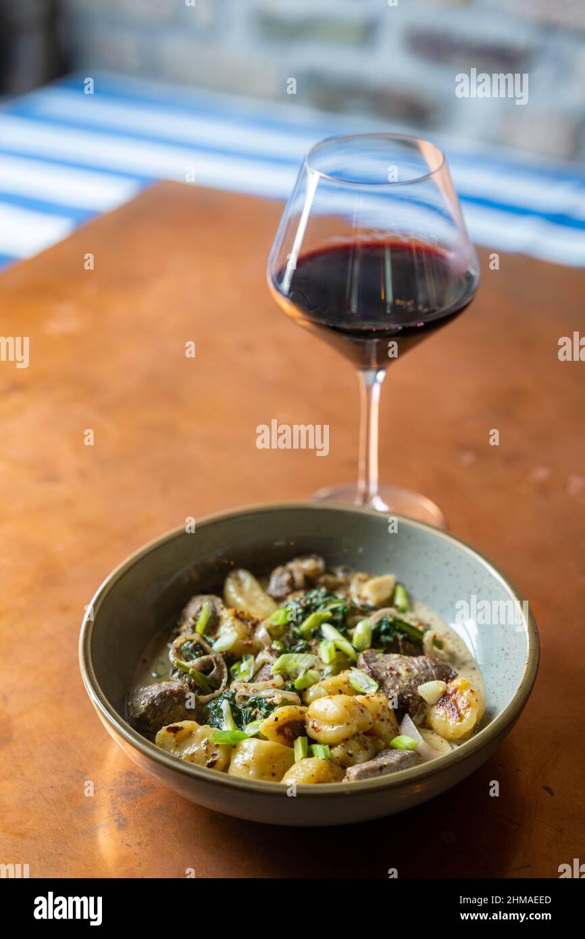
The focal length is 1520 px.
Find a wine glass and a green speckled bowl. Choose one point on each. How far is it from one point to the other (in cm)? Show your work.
Wine glass: at (373, 271), depth: about 76.0 cm
Green speckled bowl: at (260, 551), depth: about 77.2 cm
Offset across the image: about 15.2 cm
Depth offset = 77.2 - 76.0 = 1.2 cm
Distance = sqrt(offset across the image^2 + depth offset^2) = sqrt(15.2^2 + 1.2^2) = 15.2 cm
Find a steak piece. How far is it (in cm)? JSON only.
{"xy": [404, 675], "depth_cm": 68.1}
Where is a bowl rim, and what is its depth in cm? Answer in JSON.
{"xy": [323, 787], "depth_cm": 60.2}
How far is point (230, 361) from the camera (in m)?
1.00
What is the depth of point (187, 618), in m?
0.74
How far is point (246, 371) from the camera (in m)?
0.98
